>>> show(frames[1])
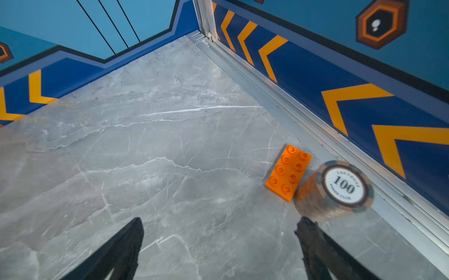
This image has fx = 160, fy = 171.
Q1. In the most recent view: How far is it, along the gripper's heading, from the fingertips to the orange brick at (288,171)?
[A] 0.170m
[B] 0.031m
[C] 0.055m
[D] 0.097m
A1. [D]

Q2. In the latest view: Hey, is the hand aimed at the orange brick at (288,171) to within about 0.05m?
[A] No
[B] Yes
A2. [A]

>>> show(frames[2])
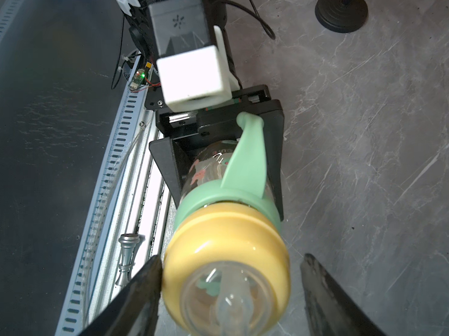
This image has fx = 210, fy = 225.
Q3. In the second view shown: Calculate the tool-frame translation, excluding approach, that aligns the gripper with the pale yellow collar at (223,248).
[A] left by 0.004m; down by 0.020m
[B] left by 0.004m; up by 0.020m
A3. [B]

